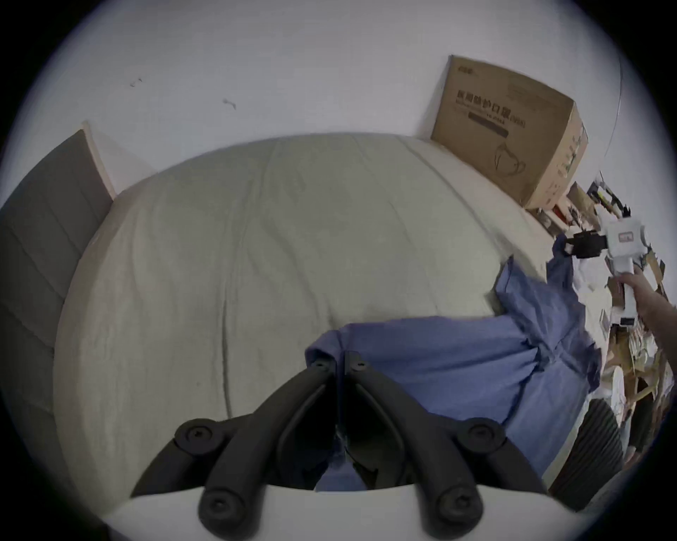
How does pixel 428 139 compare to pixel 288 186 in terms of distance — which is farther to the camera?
pixel 428 139

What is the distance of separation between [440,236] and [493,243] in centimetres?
14.4

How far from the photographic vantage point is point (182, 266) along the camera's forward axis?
25.7 cm

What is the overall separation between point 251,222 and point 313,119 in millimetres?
587

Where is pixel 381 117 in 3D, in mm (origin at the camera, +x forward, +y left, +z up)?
(690, -186, 669)

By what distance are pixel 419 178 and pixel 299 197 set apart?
0.33 m

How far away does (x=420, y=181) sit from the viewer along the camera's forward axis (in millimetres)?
459

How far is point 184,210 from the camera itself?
0.34 m

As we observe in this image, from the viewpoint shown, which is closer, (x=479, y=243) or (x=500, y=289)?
(x=500, y=289)

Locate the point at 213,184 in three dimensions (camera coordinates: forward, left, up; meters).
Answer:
(0.407, 0.311, 0.219)

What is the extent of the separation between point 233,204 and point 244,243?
128 millimetres

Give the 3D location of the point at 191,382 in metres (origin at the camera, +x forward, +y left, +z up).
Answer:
(0.165, 0.168, -0.127)

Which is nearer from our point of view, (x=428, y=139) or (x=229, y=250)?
(x=229, y=250)

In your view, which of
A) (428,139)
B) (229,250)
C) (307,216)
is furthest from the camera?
(428,139)

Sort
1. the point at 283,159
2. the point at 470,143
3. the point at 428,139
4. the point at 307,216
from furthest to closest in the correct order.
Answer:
the point at 428,139
the point at 470,143
the point at 283,159
the point at 307,216

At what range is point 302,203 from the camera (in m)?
0.36

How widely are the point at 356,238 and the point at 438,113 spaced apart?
96.1cm

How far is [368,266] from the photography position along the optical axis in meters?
0.28

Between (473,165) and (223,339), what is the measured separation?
100.8 cm

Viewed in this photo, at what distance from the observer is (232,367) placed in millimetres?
185

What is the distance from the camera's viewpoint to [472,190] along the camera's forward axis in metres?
0.49

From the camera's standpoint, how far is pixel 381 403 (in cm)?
6.2

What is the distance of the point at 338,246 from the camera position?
0.30 metres
